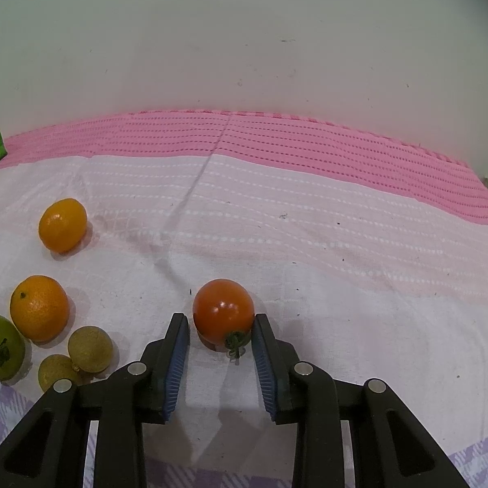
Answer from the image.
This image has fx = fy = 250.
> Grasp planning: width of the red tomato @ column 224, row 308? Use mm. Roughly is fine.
29 mm
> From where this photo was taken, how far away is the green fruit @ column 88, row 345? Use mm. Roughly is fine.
101 mm
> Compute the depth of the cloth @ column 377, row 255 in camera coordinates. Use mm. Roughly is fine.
157 mm
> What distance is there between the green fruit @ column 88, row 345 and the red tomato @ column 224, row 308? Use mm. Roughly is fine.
66 mm
